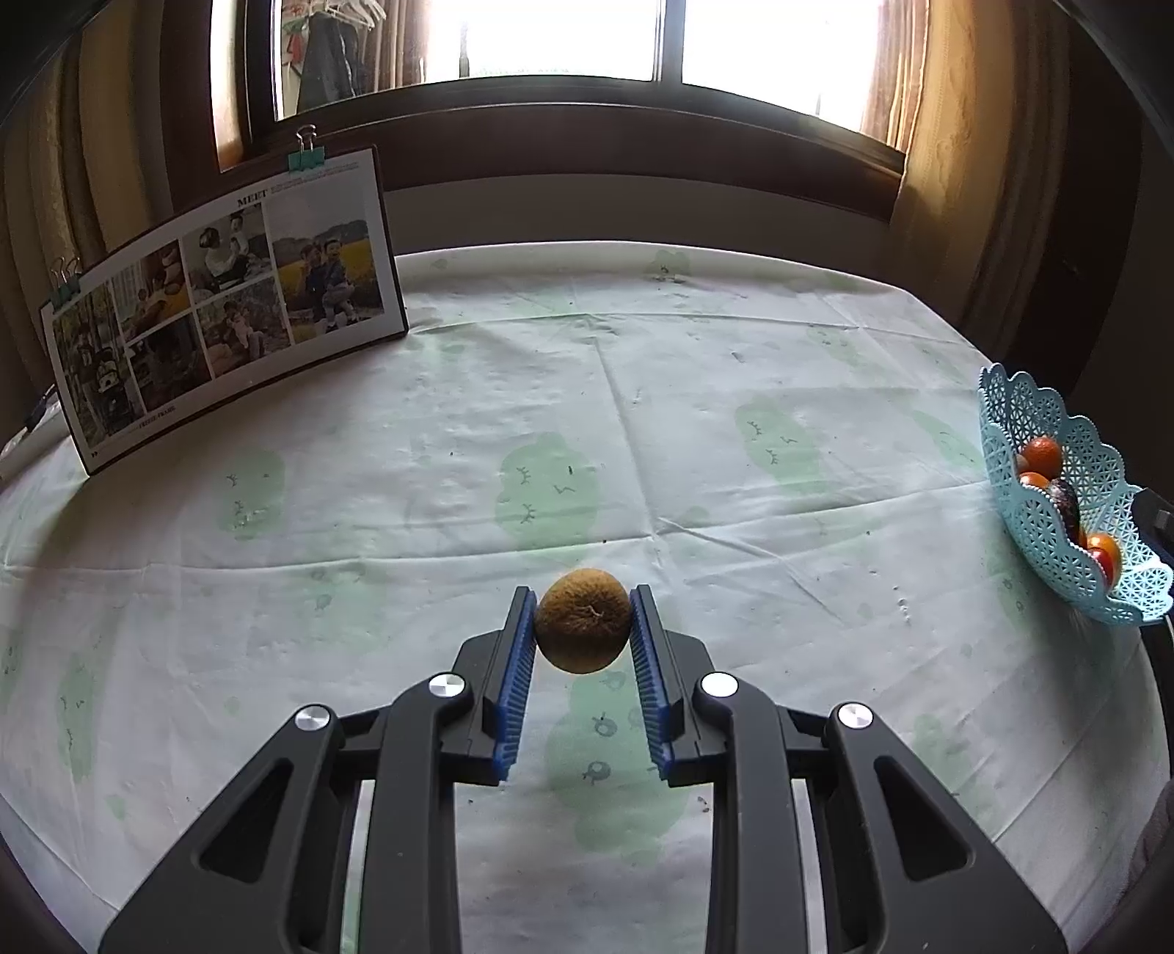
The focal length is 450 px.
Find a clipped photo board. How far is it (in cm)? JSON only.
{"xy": [221, 294], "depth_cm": 20.8}
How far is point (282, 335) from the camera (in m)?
0.24
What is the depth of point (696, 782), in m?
0.06
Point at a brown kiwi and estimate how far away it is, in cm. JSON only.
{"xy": [582, 627], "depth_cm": 10.7}
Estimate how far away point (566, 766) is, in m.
0.12
